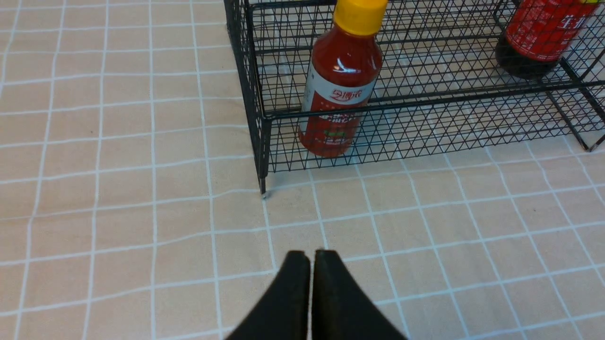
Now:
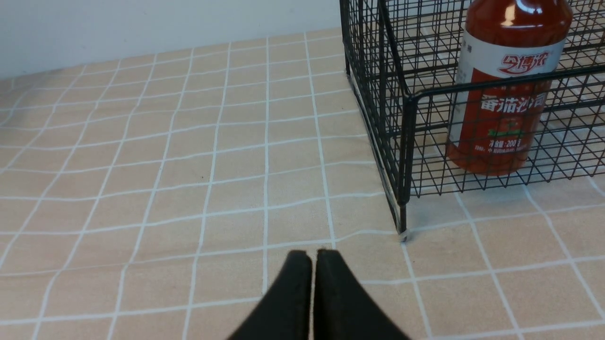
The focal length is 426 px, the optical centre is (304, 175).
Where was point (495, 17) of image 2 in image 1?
[330, 62]
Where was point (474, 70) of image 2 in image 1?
[315, 92]
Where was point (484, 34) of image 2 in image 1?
[322, 71]
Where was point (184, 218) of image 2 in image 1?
[79, 173]
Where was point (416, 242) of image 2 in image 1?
[272, 199]
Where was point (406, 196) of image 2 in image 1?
[265, 173]
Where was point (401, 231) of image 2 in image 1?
[262, 192]
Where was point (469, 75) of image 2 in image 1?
[312, 94]
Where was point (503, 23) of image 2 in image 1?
[335, 67]
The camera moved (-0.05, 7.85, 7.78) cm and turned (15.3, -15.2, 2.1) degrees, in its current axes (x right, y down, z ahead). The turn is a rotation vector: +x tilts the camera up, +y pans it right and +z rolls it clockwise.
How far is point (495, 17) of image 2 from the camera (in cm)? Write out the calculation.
Same point in image 1: (330, 62)
Lens distortion: small
With the camera's turn undone = (330, 62) rotated by (-15.3, 15.2, -2.1) degrees = (443, 173)
Disparity in y = 173 − 17 = 156 px
Pixels from centre = 173 − 175 = -2 px
Depth = (focal length × move down − pixels from centre × move ahead) / disparity = (426 × 7.85 − (-2) × 7.78) / 156 = (3344.1 − (-15.56)) / 156 = 3359.66 / 156 = 21.5 cm
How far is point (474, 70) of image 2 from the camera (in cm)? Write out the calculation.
Same point in image 1: (315, 92)
Lens distortion: small
With the camera's turn undone = (315, 92) rotated by (-15.3, 15.2, -2.1) degrees = (430, 204)
Disparity in y = 204 − 70 = 134 px
Pixels from centre = 204 − 175 = 29 px
Depth = (focal length × move down − pixels from centre × move ahead) / disparity = (426 × 7.85 − 29 × 7.78) / 134 = (3344.1 − 225.62) / 134 = 3118.48 / 134 = 23.3 cm
